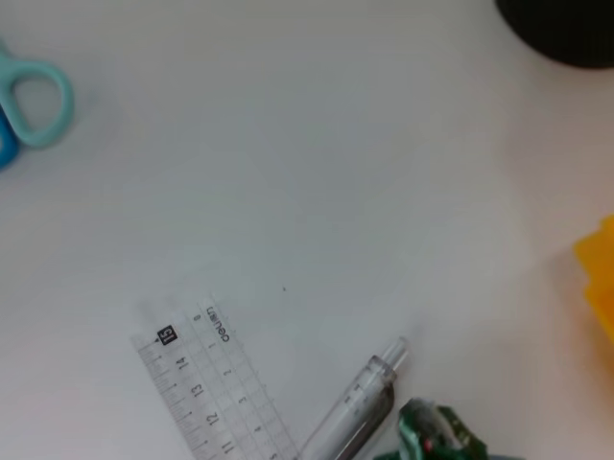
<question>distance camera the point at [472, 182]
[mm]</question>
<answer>230 millimetres</answer>
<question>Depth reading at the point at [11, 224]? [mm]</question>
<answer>216 millimetres</answer>
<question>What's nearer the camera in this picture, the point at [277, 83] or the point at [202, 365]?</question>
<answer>the point at [202, 365]</answer>
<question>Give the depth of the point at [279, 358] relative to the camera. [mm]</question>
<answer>208 millimetres</answer>
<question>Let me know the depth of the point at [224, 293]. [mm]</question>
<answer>213 millimetres</answer>
